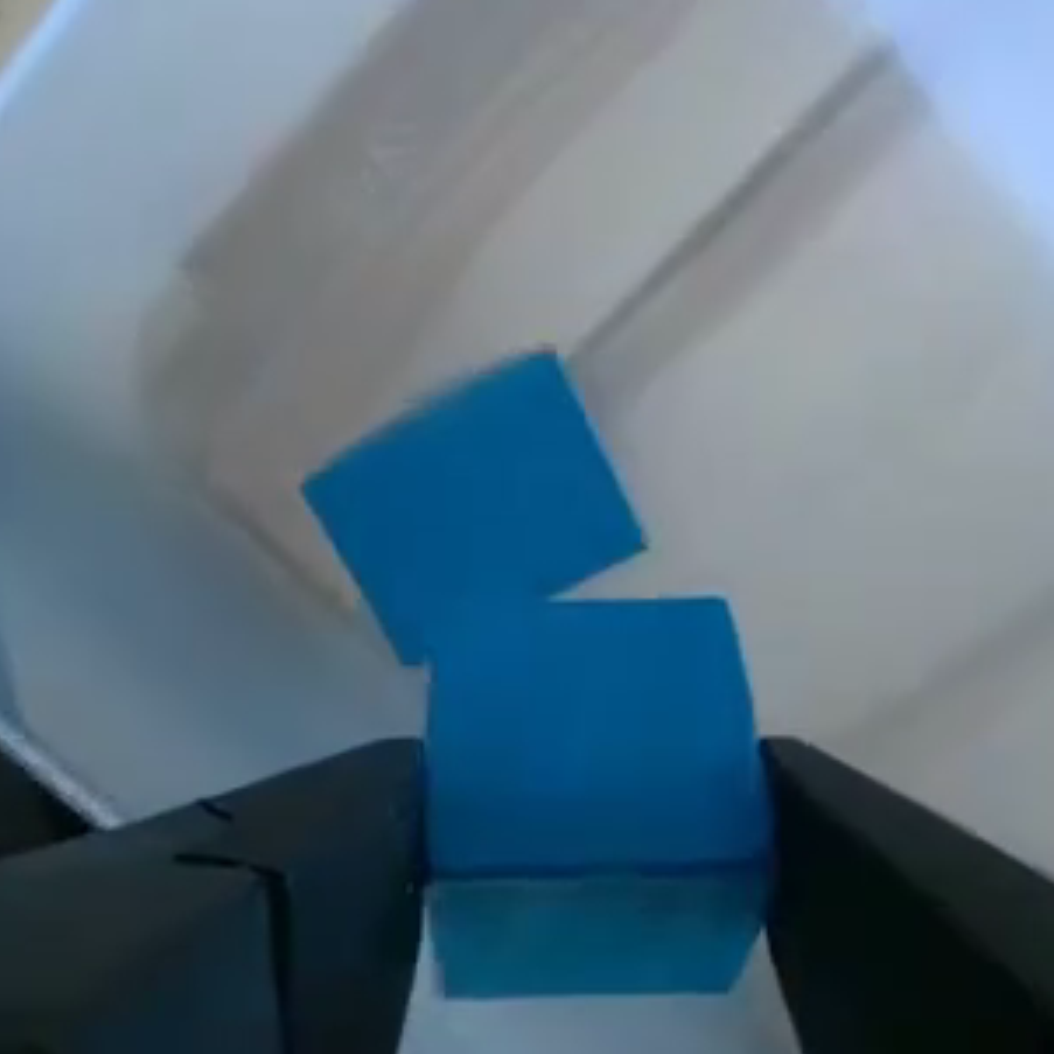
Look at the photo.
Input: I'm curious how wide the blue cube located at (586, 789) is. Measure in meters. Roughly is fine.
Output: 0.03
